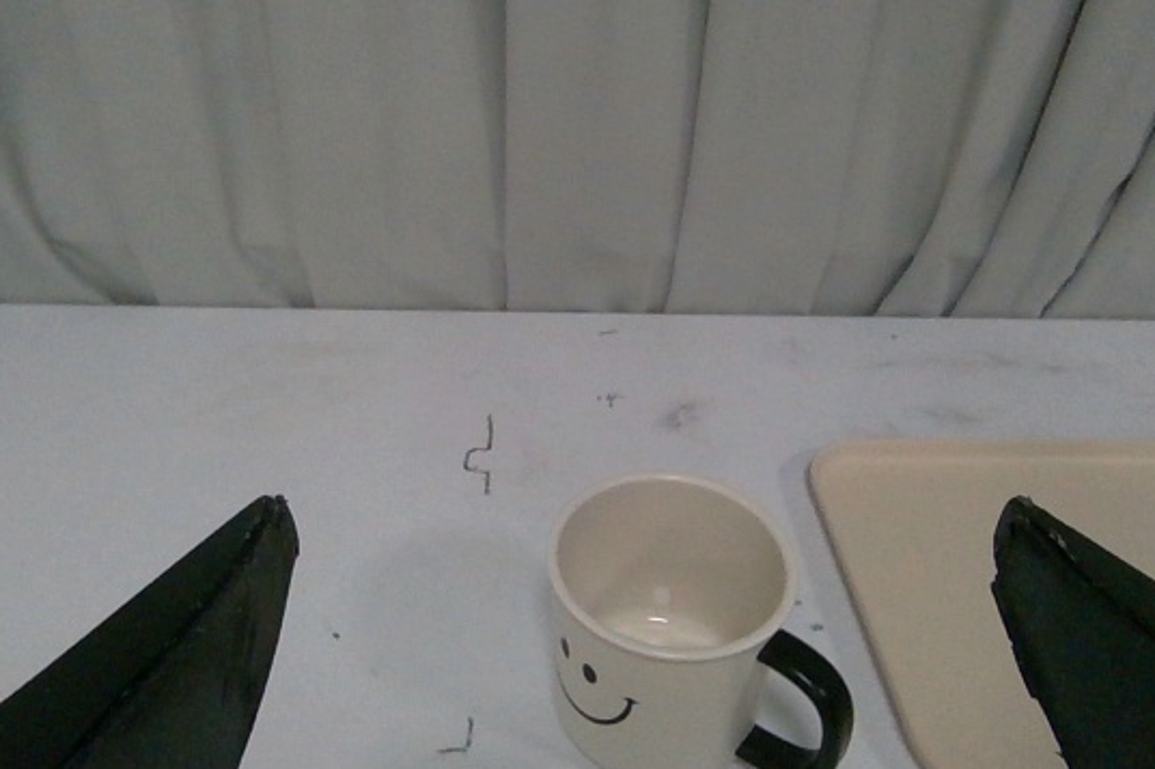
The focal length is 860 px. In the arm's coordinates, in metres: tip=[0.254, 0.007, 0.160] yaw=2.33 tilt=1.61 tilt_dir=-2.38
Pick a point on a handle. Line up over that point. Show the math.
Handle: at (787, 761)
Going straight down, the gripper lands: below the picture
Error right in the picture ≈ 0.089 m
Error up in the picture ≈ 0.128 m
Picture right, in the arm's axes = (cos(yaw), sin(yaw)) = (cos(2.33), sin(2.33)) = (-0.688, 0.725)
Picture up, in the arm's axes = (-sin(yaw), cos(yaw)) = (-0.725, -0.688)
Move = error right × picture right + error up × picture up = 0.089 × (-0.688, 0.725) + 0.128 × (-0.725, -0.688) = (-0.154, -0.024) m
New position = tip + move = (0.254, 0.007) + (-0.154, -0.024) = (0.100, -0.017) m
Length of the move = √((-0.154)² + (-0.024)²) = 0.156 m
Already lined up (within 0.02 m)? 0.156 ≥ 0.02, so no
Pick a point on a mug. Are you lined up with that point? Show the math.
Mug: at (671, 574)
Going straight down, the gripper lands: below the picture
Error right in the picture ≈ 0.055 m
Error up in the picture ≈ 0.212 m
Picture right, in the arm's axes = (cos(yaw), sin(yaw)) = (cos(2.33), sin(2.33)) = (-0.688, 0.725)
Picture up, in the arm's axes = (-sin(yaw), cos(yaw)) = (-0.725, -0.688)
Move = error right × picture right + error up × picture up = 0.055 × (-0.688, 0.725) + 0.212 × (-0.725, -0.688) = (-0.192, -0.106) m
New position = tip + move = (0.254, 0.007) + (-0.192, -0.106) = (0.062, -0.099) m
Length of the move = √((-0.192)² + (-0.106)²) = 0.219 m
Lined up (within 0.02 m)? 0.219 ≥ 0.02, so no
